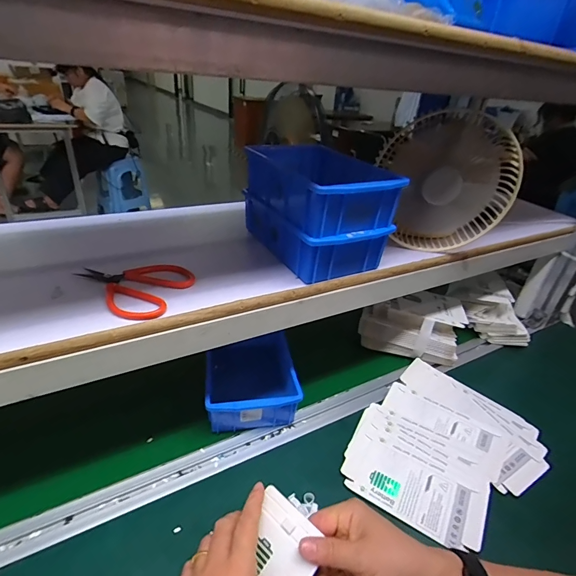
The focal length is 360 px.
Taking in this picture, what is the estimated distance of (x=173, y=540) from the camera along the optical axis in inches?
15.62

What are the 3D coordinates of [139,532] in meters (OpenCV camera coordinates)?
(-0.162, 0.267, 0.397)

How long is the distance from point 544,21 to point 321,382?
611 millimetres

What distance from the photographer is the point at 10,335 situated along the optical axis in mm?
344

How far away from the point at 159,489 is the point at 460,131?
61.5 cm

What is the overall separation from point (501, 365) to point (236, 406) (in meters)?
0.546

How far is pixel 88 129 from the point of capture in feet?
7.840

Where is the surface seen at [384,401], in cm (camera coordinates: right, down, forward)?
(15.2, 17.8, 57.1)

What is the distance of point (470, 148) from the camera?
52.9cm

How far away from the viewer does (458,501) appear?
17.72 inches

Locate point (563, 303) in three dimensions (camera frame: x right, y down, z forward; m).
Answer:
(0.614, 0.034, 0.812)

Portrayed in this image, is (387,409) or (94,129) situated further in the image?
(94,129)

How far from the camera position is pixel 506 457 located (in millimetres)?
503

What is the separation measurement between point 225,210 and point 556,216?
693 mm

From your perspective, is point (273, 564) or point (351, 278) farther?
point (351, 278)

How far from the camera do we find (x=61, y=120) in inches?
90.82

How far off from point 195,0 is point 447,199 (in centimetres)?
42.4

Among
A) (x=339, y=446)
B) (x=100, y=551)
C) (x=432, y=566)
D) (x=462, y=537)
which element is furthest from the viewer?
(x=339, y=446)

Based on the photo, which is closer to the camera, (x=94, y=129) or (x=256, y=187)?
(x=256, y=187)

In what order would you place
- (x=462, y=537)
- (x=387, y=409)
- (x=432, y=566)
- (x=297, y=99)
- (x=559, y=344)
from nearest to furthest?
(x=432, y=566) < (x=462, y=537) < (x=387, y=409) < (x=559, y=344) < (x=297, y=99)

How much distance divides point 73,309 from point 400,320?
0.529m

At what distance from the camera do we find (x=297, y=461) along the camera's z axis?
483 millimetres

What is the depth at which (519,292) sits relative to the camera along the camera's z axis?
84.1 centimetres
